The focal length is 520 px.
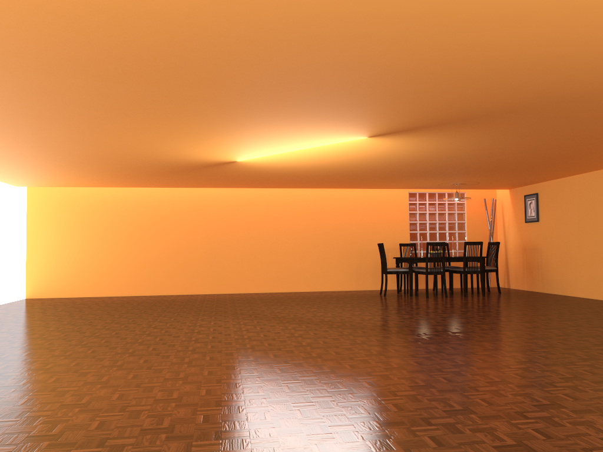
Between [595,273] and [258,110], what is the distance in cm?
553

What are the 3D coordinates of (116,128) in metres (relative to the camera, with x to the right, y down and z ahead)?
(-1.50, -0.79, 4.23)

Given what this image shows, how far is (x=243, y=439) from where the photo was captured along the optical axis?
6.40 ft

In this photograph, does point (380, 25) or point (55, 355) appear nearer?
point (380, 25)

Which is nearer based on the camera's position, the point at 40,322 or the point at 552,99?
the point at 552,99

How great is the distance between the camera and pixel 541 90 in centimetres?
336

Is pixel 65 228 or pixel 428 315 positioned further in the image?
pixel 65 228

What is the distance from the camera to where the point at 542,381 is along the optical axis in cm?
275

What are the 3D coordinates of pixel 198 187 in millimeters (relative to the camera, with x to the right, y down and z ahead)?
(-1616, -607, 8212)

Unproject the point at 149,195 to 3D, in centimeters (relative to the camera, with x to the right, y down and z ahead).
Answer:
(-249, -50, 856)

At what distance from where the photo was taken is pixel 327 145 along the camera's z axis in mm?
5028

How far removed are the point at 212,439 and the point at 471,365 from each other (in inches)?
71.1

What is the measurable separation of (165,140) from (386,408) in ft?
10.8

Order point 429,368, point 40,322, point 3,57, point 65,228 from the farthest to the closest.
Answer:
1. point 65,228
2. point 40,322
3. point 429,368
4. point 3,57

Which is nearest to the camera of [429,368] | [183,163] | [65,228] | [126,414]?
[126,414]

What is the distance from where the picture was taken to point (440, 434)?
77.9 inches

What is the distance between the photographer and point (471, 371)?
299cm

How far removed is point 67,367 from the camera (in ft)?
10.6

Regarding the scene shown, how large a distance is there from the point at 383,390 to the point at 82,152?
4.01 m

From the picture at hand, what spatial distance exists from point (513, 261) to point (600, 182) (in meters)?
2.40

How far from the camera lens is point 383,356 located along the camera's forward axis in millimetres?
3432

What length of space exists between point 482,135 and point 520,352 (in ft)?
6.75

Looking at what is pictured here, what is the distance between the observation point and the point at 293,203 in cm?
892
